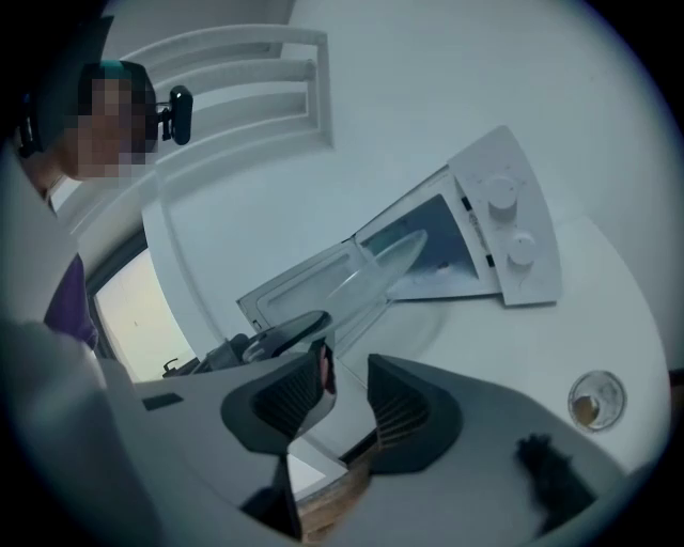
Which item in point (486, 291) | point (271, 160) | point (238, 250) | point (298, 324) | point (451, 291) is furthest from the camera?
point (271, 160)

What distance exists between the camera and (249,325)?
1.806 ft

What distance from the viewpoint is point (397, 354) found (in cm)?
29.6

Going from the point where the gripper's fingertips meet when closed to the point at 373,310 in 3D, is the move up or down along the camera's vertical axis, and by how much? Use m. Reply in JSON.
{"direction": "down", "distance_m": 0.058}

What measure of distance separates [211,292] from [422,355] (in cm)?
70.2

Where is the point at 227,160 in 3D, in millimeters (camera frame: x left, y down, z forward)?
(572, -556, 586)

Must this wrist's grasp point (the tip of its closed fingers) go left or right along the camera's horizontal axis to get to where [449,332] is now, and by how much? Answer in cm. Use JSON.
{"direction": "right", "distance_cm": 20.2}

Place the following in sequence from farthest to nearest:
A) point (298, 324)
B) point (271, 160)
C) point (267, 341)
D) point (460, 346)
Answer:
1. point (271, 160)
2. point (460, 346)
3. point (298, 324)
4. point (267, 341)

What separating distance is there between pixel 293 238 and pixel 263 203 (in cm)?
21.4

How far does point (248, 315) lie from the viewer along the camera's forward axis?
30.4 cm

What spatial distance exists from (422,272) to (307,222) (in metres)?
0.522

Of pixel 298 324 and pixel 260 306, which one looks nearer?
pixel 298 324

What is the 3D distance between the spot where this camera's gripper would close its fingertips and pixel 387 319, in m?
0.364

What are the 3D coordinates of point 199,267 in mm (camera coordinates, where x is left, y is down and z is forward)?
(566, -27, 504)

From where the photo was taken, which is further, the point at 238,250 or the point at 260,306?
the point at 238,250

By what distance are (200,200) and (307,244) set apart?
1.734ft

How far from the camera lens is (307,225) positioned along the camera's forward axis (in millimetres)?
696

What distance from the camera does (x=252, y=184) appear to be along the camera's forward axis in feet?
2.054

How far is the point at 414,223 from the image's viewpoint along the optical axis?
566 millimetres

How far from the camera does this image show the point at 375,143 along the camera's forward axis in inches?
23.40

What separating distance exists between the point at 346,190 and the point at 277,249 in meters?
0.483

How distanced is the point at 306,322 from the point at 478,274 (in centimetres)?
30.4

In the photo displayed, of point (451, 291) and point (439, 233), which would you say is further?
point (439, 233)

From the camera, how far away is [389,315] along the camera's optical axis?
453 millimetres

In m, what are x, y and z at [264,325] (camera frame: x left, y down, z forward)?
(0.170, 0.108, 0.314)

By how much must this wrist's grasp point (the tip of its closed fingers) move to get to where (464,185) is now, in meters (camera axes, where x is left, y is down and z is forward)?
(-0.171, -0.175, 0.067)

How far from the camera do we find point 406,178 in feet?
1.921
